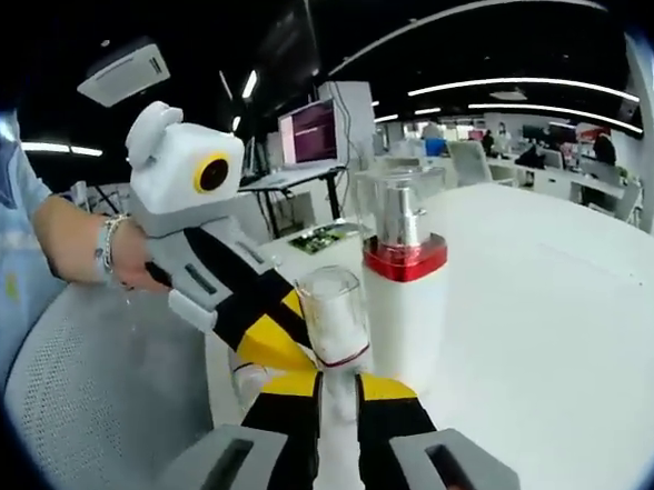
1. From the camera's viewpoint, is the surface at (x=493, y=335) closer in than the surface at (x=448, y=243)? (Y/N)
Y
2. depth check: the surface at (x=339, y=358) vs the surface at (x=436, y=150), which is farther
the surface at (x=436, y=150)
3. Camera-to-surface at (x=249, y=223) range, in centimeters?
176.8 cm
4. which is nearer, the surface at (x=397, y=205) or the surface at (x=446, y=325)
the surface at (x=397, y=205)
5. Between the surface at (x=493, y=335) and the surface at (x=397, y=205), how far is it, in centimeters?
19.0 cm
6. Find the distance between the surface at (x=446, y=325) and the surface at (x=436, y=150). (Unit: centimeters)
293.6 cm
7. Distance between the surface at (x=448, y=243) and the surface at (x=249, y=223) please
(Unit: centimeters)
161.5 cm
